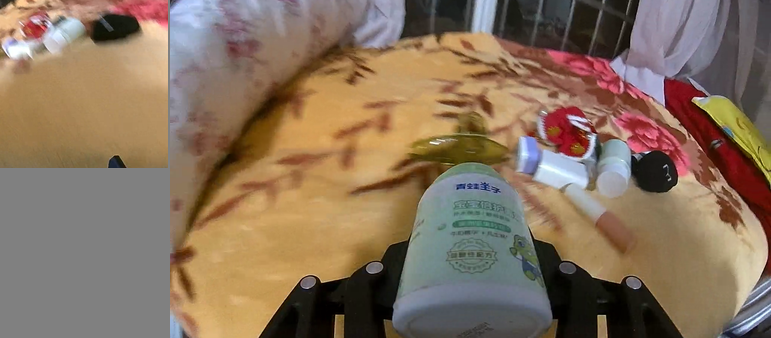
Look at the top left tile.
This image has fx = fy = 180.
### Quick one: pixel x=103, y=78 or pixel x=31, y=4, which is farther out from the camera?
Pixel x=31, y=4.

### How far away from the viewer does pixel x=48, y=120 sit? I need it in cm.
Approx. 14.9 cm.

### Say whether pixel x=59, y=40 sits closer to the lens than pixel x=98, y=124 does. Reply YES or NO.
NO.

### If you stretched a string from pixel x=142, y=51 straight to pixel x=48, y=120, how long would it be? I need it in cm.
Approx. 14.2 cm.

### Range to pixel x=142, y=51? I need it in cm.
Approx. 21.7 cm.

